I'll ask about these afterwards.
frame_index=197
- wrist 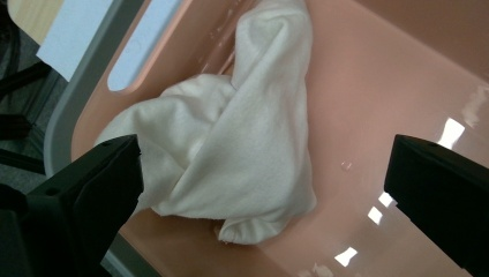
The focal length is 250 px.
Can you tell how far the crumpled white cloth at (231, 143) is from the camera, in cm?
Its depth is about 12.3 cm.
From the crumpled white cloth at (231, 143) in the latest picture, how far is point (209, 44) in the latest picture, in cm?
About 8.8 cm.
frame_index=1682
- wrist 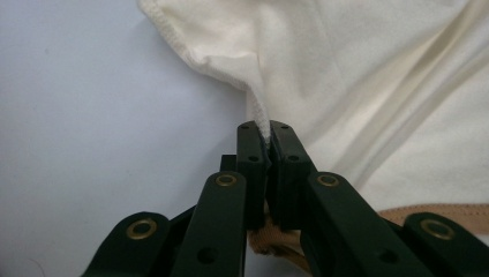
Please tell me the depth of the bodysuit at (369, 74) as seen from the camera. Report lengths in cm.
Maybe 11.7 cm.
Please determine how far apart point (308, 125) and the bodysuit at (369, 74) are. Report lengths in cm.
It's about 4.0 cm.
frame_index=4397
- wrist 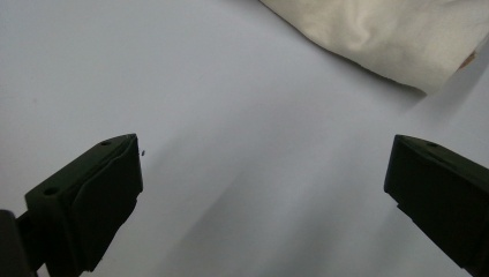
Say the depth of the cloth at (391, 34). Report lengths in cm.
Looks like 15.1 cm.
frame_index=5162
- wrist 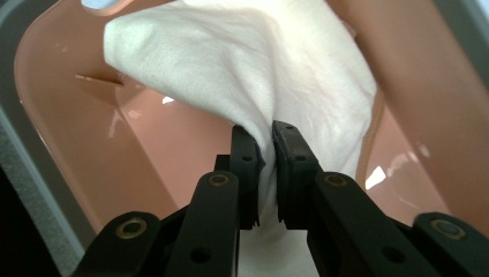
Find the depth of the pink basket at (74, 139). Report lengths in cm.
14.6 cm from the camera.
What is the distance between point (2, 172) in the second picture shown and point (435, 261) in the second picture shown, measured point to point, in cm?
Around 16.5 cm, point to point.
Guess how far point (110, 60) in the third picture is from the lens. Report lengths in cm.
17.6 cm.
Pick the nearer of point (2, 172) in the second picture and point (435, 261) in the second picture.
It's point (435, 261) in the second picture.
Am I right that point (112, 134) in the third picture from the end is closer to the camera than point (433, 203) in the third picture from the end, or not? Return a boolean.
false
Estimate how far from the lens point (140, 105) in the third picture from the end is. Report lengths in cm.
12.4 cm.
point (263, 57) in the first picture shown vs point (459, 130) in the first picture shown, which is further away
Point (459, 130) in the first picture shown is deeper.
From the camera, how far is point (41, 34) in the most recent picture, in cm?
Roughly 13.1 cm.
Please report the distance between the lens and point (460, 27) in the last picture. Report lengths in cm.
About 9.8 cm from the camera.
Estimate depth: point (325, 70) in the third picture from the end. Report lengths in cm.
Roughly 11.8 cm from the viewpoint.
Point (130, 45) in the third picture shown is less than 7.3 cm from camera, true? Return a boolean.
false
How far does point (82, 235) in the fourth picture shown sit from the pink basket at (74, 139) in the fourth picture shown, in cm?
roughly 5.8 cm
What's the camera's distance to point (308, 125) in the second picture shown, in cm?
Roughly 10.9 cm.
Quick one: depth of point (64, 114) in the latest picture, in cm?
Around 14.9 cm.
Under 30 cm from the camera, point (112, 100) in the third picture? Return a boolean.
true
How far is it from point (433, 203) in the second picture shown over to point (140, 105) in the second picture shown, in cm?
I get 13.6 cm.
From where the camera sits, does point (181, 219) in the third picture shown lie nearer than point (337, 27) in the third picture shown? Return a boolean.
true
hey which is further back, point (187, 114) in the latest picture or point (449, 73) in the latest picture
Point (187, 114) in the latest picture, it's more distant.
